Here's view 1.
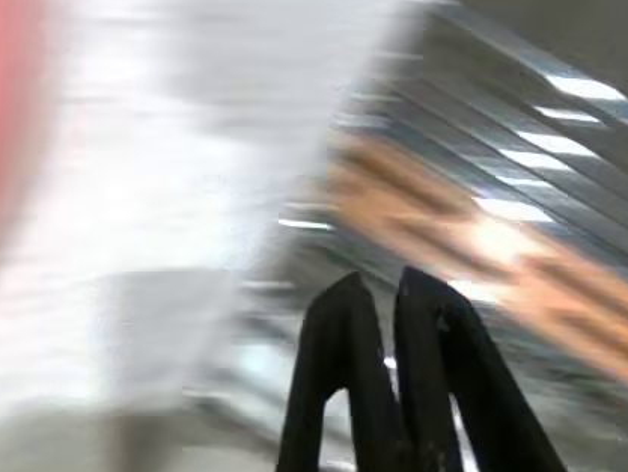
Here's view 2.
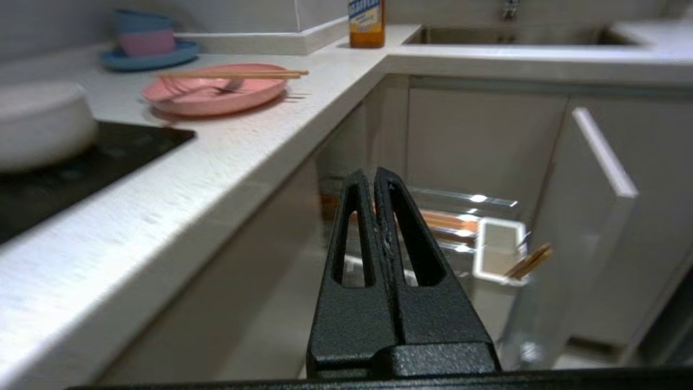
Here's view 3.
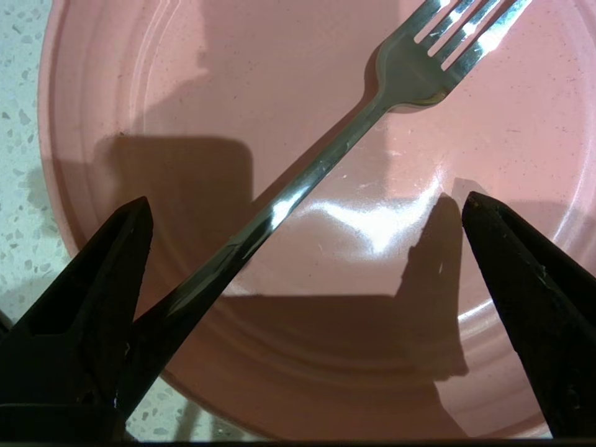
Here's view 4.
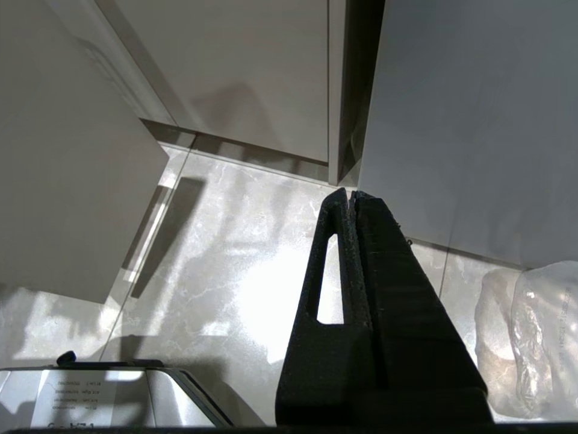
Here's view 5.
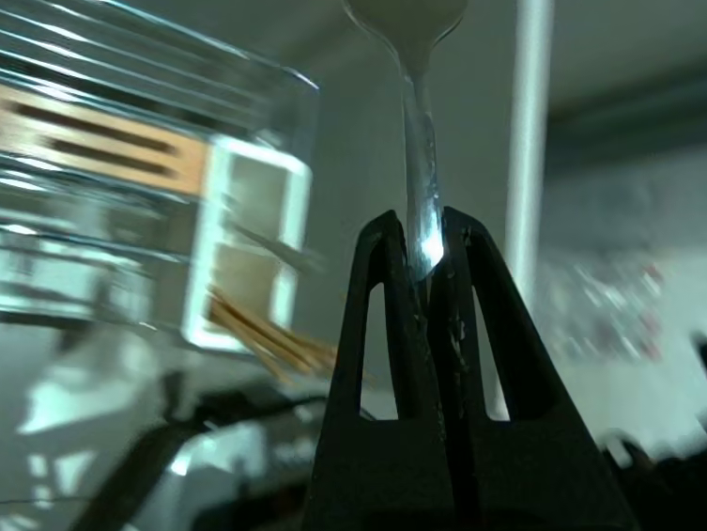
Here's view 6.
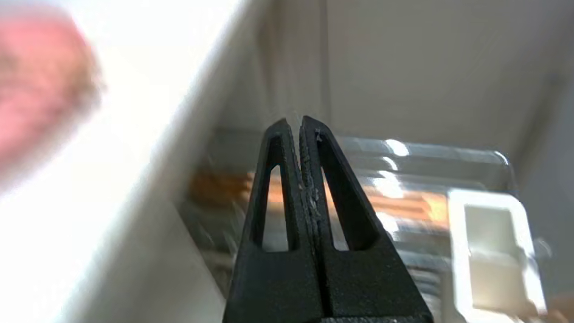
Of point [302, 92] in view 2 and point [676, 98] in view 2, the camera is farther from point [676, 98] in view 2.
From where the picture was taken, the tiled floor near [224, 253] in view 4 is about 0.827 m away.
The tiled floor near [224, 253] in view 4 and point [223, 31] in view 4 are 0.457 m apart.
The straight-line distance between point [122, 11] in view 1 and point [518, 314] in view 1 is 0.322 m.
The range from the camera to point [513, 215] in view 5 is 0.362 m.
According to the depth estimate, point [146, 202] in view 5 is 0.465 m from the camera.
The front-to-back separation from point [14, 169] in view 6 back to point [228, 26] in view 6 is 0.085 m.
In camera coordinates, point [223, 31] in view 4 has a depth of 0.493 m.
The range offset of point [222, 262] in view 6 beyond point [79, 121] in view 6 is 0.312 m.
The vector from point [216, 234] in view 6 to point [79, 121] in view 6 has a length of 0.358 m.
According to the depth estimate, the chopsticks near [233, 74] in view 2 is 0.492 m from the camera.
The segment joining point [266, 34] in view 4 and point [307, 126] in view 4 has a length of 0.187 m.
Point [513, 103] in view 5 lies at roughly 0.375 m from the camera.
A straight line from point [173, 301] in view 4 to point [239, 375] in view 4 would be 0.200 m long.
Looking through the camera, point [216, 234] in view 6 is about 0.566 m away.
